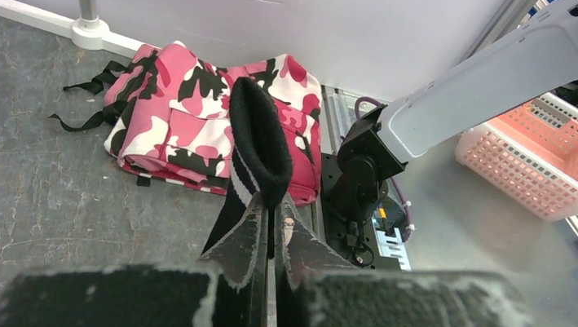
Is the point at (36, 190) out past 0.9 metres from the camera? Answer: Nope
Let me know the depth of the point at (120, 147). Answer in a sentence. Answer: That's 0.427 metres.
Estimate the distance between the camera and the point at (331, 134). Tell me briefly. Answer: Looks like 0.619 metres.
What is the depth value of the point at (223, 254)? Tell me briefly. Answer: Roughly 0.083 metres.
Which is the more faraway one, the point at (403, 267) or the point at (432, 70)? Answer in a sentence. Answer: My answer is the point at (432, 70).
